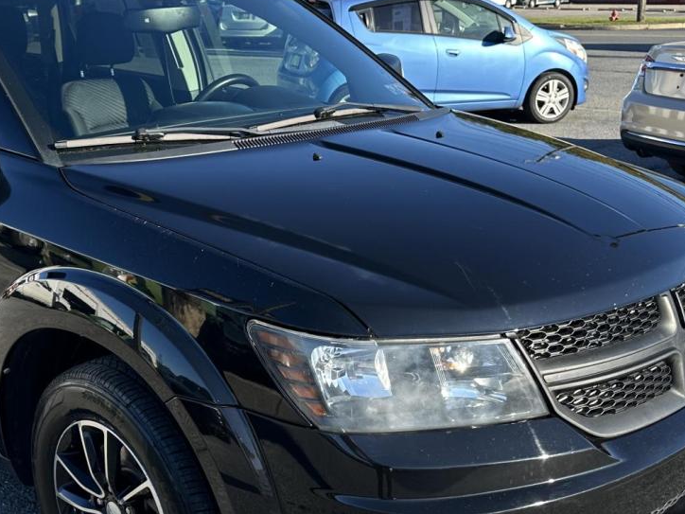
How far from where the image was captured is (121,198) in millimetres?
2512

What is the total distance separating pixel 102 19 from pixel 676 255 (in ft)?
6.26

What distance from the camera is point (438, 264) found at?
224 cm

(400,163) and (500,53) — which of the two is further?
(500,53)

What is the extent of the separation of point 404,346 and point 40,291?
103 centimetres

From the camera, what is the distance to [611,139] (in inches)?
423

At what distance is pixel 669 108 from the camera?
7703mm

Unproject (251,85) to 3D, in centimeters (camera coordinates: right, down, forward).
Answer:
(-31, -57, 337)

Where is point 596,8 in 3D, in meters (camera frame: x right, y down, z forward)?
(15.70, -15.37, 65.22)

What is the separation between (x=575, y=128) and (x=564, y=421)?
9.79 m

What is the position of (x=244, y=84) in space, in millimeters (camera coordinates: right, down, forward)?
(-329, -572, 3364)

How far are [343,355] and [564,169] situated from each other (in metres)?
1.18

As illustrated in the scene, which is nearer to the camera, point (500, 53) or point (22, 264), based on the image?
point (22, 264)

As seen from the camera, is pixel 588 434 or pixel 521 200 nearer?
pixel 588 434

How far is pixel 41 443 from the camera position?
107 inches

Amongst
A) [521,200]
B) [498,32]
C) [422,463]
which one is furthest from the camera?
[498,32]

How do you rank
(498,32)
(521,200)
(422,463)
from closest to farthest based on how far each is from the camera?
(422,463) → (521,200) → (498,32)

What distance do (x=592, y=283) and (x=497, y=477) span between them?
1.68 feet

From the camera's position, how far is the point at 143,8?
3403 mm

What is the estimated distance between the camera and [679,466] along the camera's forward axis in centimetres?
235

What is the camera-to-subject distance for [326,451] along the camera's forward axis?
2033 millimetres

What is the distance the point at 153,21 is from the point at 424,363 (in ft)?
6.02

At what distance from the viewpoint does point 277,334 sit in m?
2.08
